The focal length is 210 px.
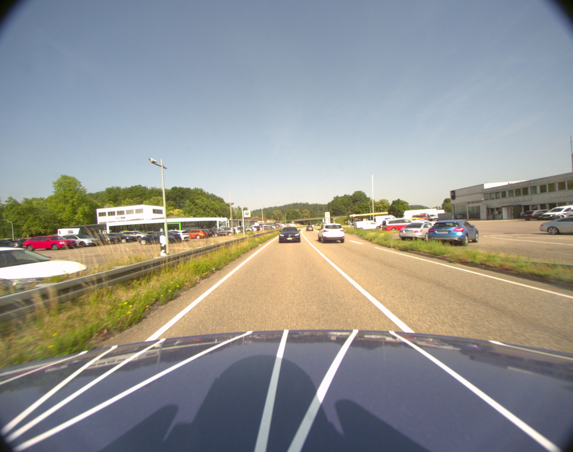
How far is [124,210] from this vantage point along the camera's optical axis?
6666cm

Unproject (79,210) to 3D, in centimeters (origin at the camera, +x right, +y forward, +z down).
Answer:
(-6461, 6419, -486)

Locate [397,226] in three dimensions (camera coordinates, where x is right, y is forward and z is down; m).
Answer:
(15.84, 29.20, 0.01)

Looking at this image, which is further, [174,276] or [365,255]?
[365,255]

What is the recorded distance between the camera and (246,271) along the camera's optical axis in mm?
7747

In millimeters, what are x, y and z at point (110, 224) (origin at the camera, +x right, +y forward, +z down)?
(-47558, 55301, -464)

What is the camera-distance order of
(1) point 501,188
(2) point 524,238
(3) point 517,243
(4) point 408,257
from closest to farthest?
(4) point 408,257 → (3) point 517,243 → (2) point 524,238 → (1) point 501,188

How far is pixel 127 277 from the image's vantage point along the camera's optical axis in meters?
4.20

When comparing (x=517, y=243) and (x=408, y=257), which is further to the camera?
(x=517, y=243)

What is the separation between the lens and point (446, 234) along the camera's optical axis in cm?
1177

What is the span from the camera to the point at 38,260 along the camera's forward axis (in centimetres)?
583

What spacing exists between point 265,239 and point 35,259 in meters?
15.9

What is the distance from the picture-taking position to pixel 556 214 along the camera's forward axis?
27578 millimetres

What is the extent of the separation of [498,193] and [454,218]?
16280 mm

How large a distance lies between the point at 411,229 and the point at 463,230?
13.7ft

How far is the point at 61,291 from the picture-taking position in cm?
335

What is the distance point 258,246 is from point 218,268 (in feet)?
26.3

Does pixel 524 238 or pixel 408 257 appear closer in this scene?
pixel 408 257

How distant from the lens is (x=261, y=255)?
462 inches

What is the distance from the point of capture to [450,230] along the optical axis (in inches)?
456

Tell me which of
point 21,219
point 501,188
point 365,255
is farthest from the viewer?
point 21,219

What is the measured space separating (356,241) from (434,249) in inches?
389

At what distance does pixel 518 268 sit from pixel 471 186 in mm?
62805
